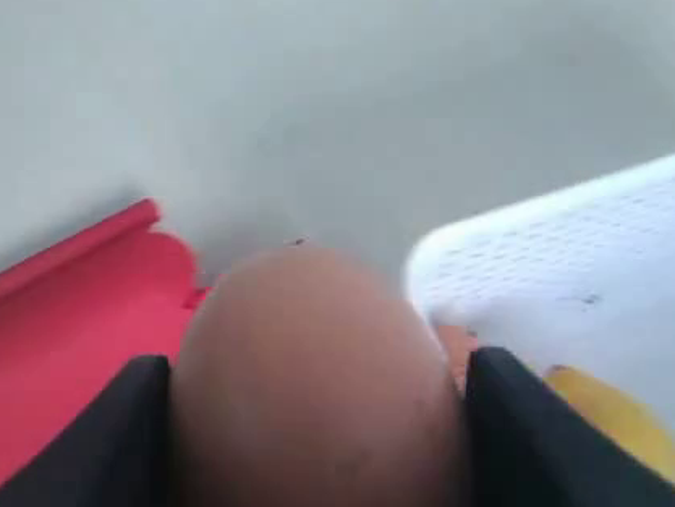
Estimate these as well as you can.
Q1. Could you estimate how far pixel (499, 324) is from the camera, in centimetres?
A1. 31.1

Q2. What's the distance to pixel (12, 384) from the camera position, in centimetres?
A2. 27.8

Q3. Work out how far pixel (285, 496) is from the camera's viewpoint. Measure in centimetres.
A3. 9.6

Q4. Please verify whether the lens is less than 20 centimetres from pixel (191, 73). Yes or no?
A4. No

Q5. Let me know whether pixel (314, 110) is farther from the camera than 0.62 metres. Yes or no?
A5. No

